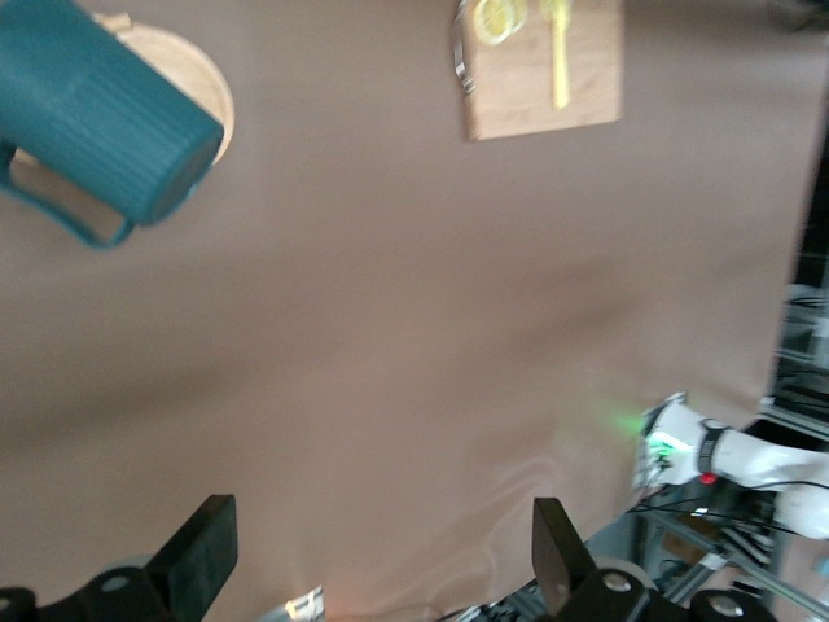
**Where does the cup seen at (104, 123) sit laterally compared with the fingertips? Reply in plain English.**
For the cup seen at (104, 123): 8.2 in left.

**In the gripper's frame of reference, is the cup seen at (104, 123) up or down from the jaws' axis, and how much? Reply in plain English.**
7.1 in up in the tool frame.

